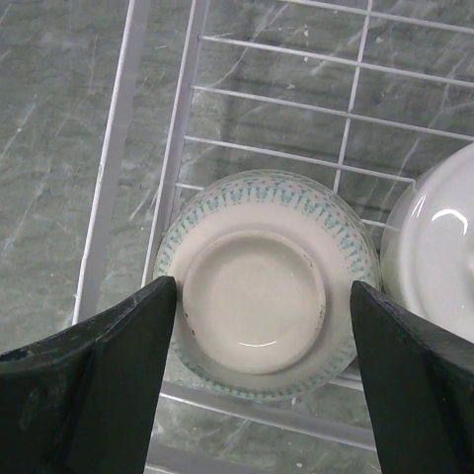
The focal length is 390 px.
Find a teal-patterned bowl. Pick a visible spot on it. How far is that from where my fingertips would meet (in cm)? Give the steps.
Where the fingertips would meet: at (271, 288), depth ≈ 14.9 cm
Teal-patterned bowl: at (265, 254), depth ≈ 13.6 cm
Ahead = object depth − fingertip depth = 13.6 − 14.9 = -1.3 cm
Right of the fingertips ≈ -0.2 cm
Down from the fingertips ≈ -1.4 cm
Total distance = √(ahead² + right² + down²) = √((-1.3)² + (-0.2)² + (-1.4)²) = 1.9 cm
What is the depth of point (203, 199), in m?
0.15
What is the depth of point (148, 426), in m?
0.12
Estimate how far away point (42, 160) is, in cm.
25.7
